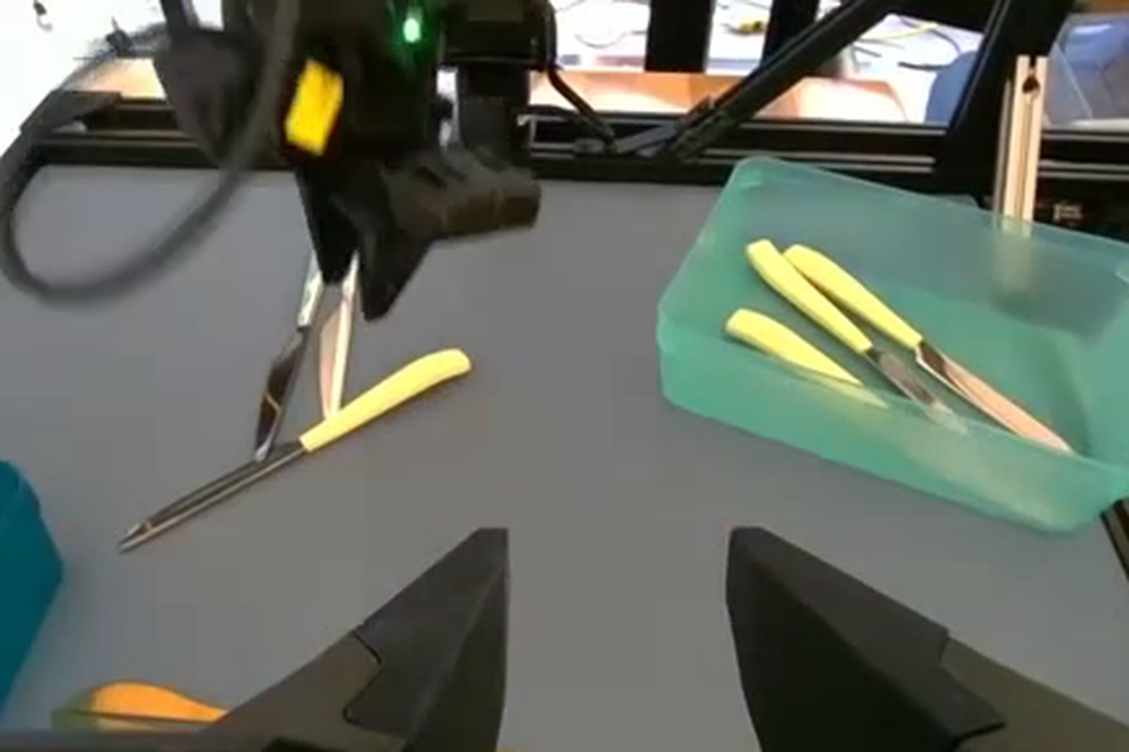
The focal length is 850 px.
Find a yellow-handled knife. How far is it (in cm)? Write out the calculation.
Location: (440, 365)
Edges: (125, 534), (463, 354)
Apparent span = √((463 − 125)² + (534 − 354)²) = 383 px
Physical span ≈ 21.0 cm
Distance = focal length × physical span ÷ apparent span = 850 × 21.0 ÷ 383 = 46.6 cm
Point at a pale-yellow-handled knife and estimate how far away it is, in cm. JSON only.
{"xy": [776, 271], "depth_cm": 56.2}
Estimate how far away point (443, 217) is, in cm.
31.0
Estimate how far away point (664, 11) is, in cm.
94.3
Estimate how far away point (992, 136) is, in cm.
60.3
